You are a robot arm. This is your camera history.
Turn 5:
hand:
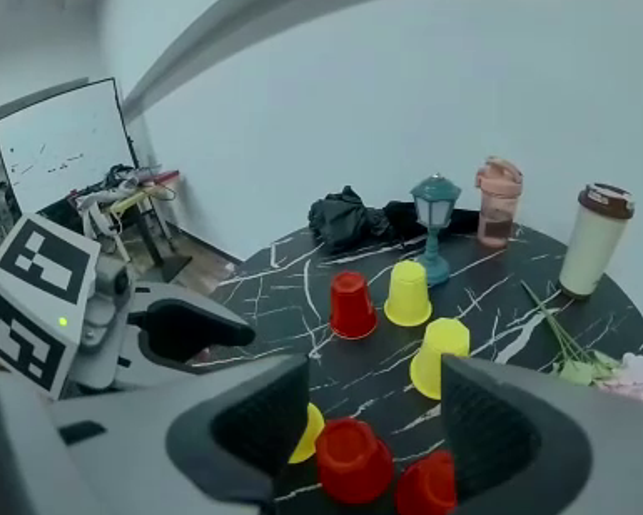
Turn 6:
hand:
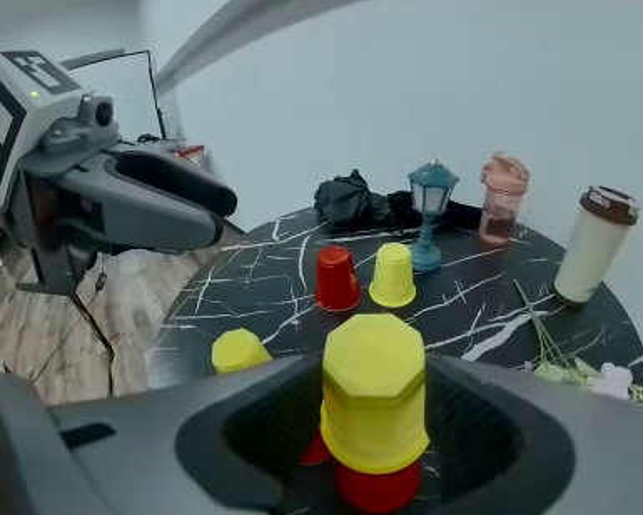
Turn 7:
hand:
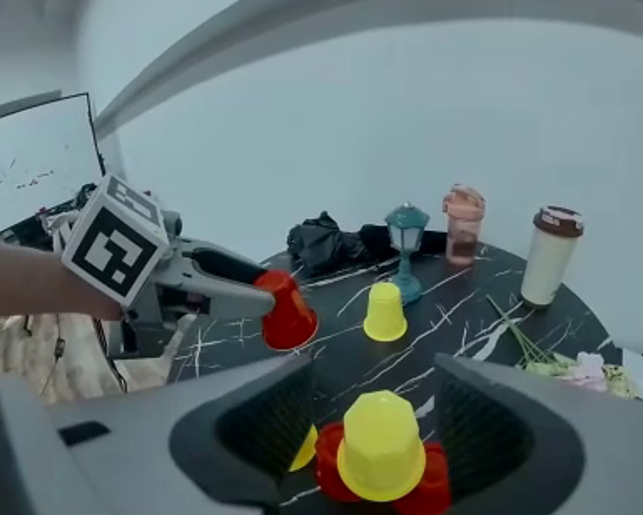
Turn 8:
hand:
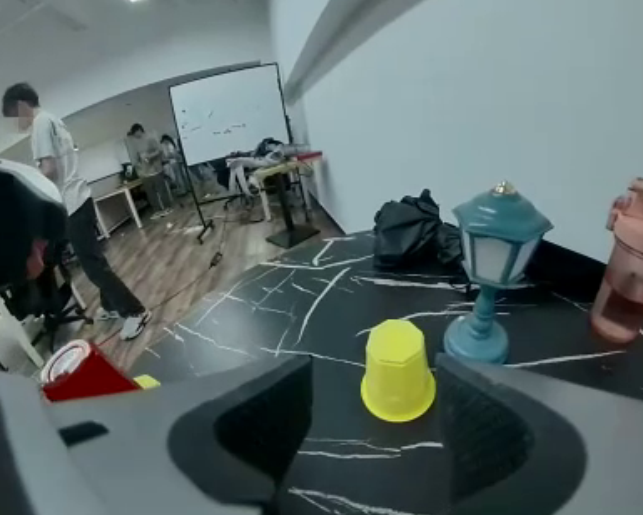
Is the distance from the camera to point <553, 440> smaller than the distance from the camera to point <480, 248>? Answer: yep
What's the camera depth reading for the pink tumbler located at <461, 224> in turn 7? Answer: 50.0cm
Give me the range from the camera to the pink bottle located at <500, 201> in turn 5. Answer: 41.1cm
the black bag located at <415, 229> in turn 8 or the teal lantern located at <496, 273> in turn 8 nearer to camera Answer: the teal lantern
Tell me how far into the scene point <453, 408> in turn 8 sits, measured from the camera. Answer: 7.7cm
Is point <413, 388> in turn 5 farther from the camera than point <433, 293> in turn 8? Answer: nope
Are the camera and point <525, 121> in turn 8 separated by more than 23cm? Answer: yep
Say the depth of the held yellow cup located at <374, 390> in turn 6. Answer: 10.5cm
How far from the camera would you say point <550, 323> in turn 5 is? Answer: 27.7cm
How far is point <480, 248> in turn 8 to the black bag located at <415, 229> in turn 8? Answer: 24.1cm
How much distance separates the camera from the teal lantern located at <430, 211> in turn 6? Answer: 36.4cm
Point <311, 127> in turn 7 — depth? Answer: 80.8cm
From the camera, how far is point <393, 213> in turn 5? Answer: 55.3cm
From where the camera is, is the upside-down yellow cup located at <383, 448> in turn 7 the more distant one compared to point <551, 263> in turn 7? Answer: nope
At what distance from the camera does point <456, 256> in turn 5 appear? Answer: 46.4cm
